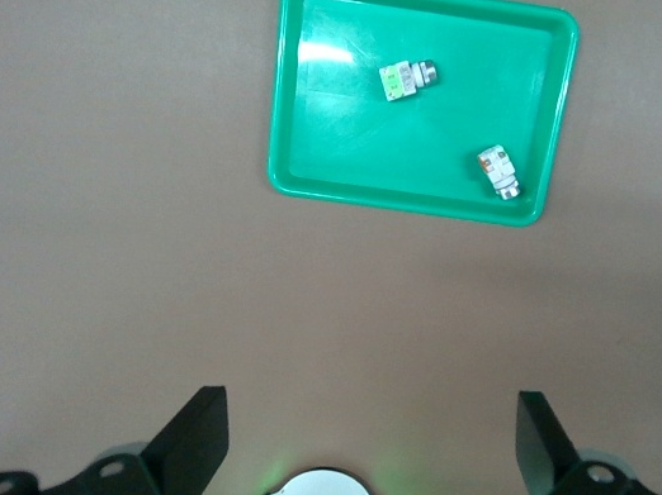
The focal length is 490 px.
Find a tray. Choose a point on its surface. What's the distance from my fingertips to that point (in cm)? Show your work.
Where the fingertips would meet: at (372, 420), depth ≈ 16.4 cm
Tray: at (322, 177), depth ≈ 61.6 cm
Forward = object depth - fingertip depth = 61.6 - 16.4 = 45.2 cm
Right of the fingertips ≈ -9.1 cm
Down from the fingertips ≈ -13.3 cm
Straight-line distance = √(forward² + right² + down²) = √(45.2² + (-9.1)² + (-13.3)²) = 48.0 cm
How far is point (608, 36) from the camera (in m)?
0.578
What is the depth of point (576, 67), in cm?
58.6
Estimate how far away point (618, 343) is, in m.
0.679
